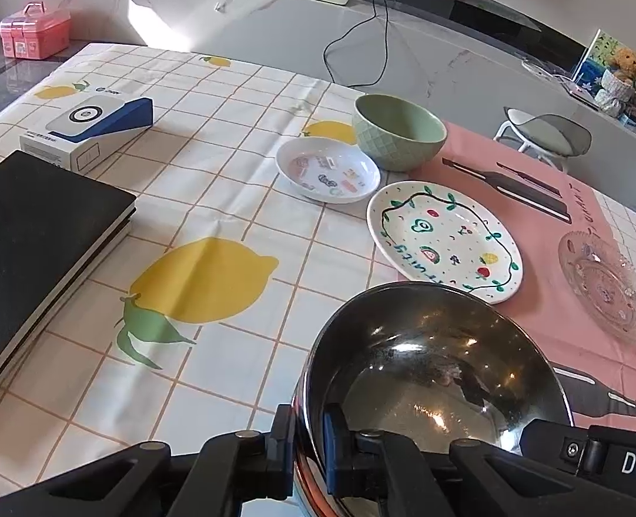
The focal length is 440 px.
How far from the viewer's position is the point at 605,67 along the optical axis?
4.409ft

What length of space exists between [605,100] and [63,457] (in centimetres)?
185.1

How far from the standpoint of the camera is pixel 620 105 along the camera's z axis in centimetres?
133.1

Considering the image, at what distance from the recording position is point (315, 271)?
0.313m

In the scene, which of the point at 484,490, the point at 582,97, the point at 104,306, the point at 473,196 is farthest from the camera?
the point at 582,97

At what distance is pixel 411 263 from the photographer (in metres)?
0.332

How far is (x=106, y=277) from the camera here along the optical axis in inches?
10.66

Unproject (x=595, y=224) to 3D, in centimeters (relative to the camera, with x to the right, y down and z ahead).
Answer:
(35.2, -5.3, 47.8)

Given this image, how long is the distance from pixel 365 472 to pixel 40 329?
0.738 feet

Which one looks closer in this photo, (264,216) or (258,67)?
(264,216)

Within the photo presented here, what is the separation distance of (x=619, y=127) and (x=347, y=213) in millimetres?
1515

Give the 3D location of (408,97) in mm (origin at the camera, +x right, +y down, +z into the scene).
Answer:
(319, -579, 1477)

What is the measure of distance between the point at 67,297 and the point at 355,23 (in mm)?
1399

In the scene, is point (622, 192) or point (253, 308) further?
point (622, 192)

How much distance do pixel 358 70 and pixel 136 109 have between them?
4.083ft

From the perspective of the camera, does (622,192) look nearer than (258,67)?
No

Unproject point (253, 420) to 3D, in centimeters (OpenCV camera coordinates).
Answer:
(-3.5, 8.8, 22.7)

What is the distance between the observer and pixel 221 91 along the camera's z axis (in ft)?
1.570

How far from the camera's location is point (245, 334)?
264 mm

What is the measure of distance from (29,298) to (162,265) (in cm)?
9.6

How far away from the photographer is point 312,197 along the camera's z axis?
36.4 centimetres

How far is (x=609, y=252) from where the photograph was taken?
1.424 feet

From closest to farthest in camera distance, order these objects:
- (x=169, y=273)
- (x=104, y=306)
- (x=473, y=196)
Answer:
1. (x=104, y=306)
2. (x=169, y=273)
3. (x=473, y=196)
